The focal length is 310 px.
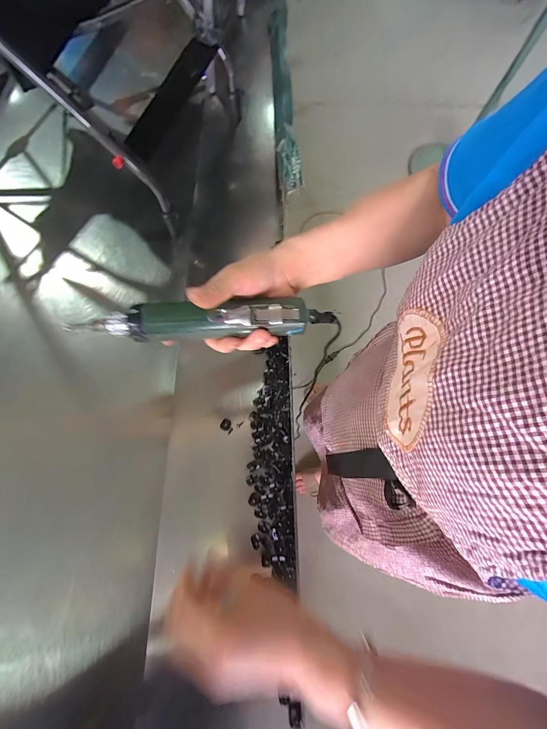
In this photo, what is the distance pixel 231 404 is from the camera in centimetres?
74.2

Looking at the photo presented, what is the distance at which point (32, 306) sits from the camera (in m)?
0.599

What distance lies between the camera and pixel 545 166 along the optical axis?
18.3 cm

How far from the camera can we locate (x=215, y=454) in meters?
0.686

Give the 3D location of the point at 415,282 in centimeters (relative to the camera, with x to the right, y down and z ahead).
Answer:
(11.8, -6.8, 26.0)

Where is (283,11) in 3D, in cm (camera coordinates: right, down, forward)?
(2.8, -98.4, 86.9)

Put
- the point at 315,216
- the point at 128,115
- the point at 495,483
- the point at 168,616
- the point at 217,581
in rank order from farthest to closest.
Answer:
1. the point at 315,216
2. the point at 128,115
3. the point at 217,581
4. the point at 168,616
5. the point at 495,483

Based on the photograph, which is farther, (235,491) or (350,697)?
(235,491)

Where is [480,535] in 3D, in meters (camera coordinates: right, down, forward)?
(0.121, 0.100, 0.182)

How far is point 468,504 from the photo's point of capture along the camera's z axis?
0.600 ft

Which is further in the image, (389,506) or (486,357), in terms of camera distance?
(389,506)

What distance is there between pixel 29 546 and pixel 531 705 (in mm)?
660

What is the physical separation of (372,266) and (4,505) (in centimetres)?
72.0

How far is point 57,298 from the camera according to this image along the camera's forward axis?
60.2 centimetres

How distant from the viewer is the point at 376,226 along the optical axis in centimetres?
33.7

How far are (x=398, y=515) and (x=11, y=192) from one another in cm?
95.3

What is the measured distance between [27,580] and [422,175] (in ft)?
2.492

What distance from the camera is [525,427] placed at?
15.0cm

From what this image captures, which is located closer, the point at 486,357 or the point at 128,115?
the point at 486,357

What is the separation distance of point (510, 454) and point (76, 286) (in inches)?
27.26

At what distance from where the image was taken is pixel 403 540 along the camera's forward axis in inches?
12.69

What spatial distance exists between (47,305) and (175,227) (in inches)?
11.30

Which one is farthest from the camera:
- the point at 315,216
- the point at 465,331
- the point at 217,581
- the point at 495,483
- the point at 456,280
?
the point at 315,216
